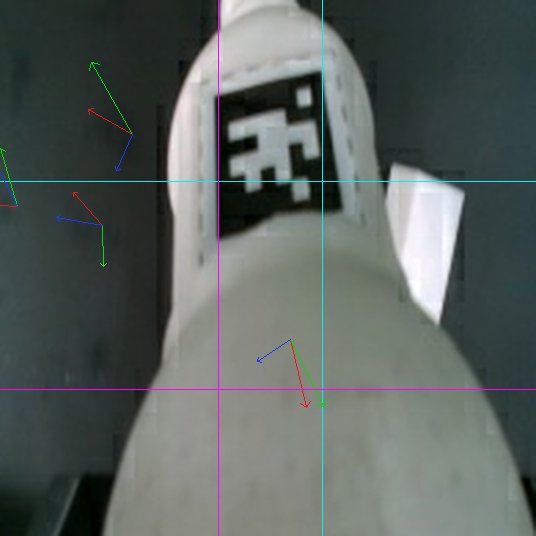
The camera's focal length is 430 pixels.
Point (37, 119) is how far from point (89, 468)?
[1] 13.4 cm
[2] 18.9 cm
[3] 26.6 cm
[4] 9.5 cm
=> [4]
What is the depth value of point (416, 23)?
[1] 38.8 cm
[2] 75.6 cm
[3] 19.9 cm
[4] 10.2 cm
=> [3]
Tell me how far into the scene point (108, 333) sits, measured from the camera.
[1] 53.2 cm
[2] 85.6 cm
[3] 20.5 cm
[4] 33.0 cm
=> [3]
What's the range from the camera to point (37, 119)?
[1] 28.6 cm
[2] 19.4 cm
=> [2]
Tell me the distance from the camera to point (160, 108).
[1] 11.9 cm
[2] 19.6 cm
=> [2]
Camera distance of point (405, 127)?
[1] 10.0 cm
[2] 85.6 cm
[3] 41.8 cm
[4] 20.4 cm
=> [4]
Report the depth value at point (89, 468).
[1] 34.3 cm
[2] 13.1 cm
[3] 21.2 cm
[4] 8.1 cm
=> [3]
